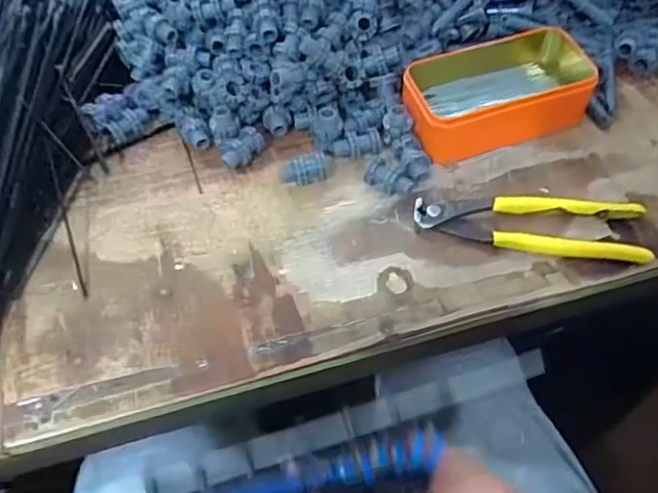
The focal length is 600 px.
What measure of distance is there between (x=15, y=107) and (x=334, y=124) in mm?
247

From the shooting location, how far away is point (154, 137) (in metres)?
0.52

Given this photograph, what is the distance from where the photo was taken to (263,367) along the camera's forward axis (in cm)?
39.6

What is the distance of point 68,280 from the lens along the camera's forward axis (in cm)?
43.7

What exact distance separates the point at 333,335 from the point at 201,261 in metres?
0.12

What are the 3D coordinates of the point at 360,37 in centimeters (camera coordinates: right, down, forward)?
(2.7, -17.7, 50.6)

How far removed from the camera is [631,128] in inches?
19.57

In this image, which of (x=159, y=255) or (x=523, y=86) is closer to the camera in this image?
(x=159, y=255)

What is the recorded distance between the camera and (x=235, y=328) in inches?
16.27

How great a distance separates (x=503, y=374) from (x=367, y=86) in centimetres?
25.9

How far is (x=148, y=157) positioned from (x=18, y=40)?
13.3cm

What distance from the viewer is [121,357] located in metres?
0.41

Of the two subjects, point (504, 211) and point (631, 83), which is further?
point (631, 83)

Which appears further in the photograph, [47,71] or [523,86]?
[523,86]

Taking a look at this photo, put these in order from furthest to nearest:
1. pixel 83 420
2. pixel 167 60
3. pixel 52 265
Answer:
pixel 167 60 → pixel 52 265 → pixel 83 420

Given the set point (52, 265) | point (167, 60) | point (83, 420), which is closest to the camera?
point (83, 420)

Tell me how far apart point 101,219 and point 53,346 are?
0.11 m

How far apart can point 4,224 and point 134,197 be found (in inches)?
3.84

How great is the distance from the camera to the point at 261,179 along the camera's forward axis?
0.49m

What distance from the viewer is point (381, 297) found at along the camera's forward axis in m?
0.42

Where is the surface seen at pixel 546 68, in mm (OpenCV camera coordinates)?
(191, -157, 528)

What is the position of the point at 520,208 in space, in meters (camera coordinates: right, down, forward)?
(0.144, -0.029, 0.451)

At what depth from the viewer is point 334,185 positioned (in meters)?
0.48
